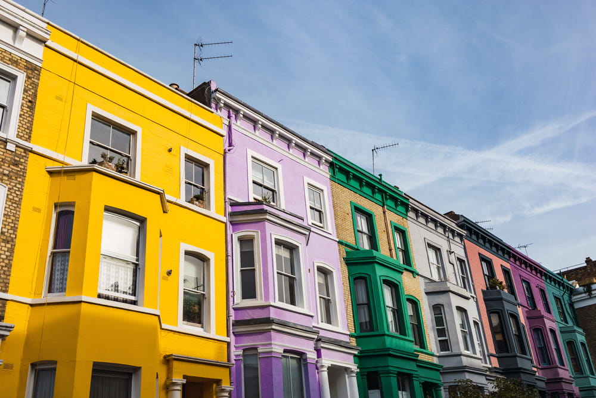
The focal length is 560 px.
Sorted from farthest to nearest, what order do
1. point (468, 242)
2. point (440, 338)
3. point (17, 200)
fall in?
point (468, 242) > point (440, 338) > point (17, 200)

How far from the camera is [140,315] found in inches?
511

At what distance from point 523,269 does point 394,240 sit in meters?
15.5

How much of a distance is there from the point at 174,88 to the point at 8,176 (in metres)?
8.19

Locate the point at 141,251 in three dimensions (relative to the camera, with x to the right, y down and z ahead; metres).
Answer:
(-3.84, 1.29, 13.73)

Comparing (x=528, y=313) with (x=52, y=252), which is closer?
(x=52, y=252)

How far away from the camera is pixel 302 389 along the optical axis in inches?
681

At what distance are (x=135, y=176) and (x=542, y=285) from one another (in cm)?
3163

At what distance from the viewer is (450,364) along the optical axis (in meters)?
24.3

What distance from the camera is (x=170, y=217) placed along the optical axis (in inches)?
627

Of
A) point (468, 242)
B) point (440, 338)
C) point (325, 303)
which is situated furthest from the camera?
point (468, 242)

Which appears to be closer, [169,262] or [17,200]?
[17,200]

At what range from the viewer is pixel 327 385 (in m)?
18.1

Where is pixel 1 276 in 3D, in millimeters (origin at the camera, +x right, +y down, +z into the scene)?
(-6221, 1626, 11727)

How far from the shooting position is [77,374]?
11.1 m

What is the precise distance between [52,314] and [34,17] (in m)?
7.81

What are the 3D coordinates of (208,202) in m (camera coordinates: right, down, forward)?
(-2.81, 0.11, 17.66)

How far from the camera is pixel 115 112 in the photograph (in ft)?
51.7

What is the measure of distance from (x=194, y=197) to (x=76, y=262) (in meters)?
5.54

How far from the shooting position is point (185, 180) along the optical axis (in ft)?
56.4

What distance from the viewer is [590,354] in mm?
39938

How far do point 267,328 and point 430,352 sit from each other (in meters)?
10.0

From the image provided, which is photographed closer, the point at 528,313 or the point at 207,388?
the point at 207,388
